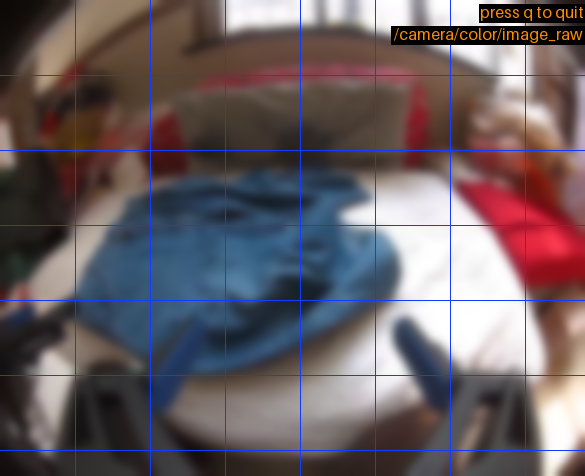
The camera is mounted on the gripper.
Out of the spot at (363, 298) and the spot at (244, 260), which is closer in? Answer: spot at (363, 298)
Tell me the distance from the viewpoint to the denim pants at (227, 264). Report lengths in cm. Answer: 29.5
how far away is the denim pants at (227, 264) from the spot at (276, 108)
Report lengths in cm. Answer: 41.4
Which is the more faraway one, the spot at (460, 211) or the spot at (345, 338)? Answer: spot at (460, 211)
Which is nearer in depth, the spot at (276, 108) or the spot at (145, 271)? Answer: spot at (145, 271)
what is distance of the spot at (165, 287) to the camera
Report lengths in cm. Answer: 27.2
